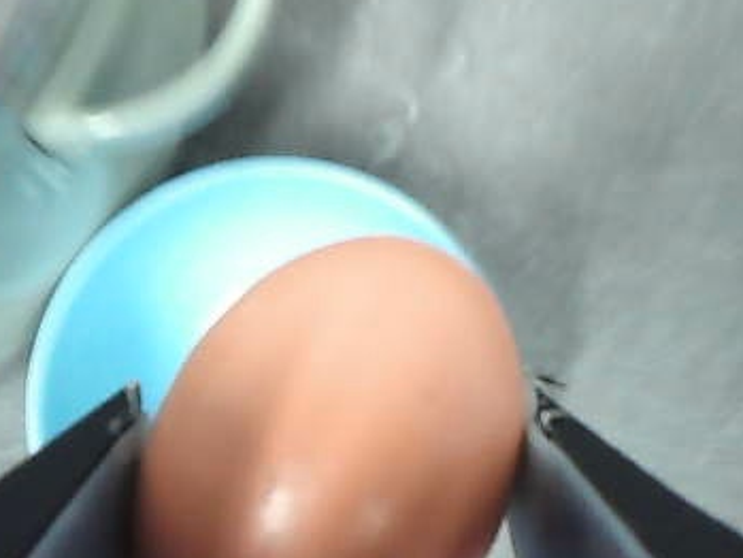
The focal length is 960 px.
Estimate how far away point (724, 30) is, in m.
0.309
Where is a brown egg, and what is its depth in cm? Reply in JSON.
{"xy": [333, 458], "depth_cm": 9.6}
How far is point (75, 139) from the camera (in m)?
0.189
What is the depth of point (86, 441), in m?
0.109
